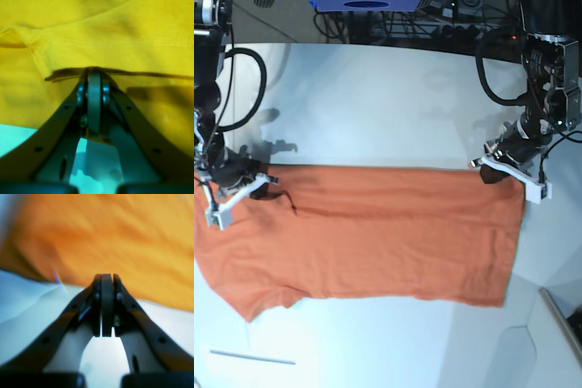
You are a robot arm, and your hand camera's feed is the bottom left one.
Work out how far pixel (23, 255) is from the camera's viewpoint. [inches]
5.2
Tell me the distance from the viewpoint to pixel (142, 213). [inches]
6.7
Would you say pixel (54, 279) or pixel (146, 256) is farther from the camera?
pixel (146, 256)
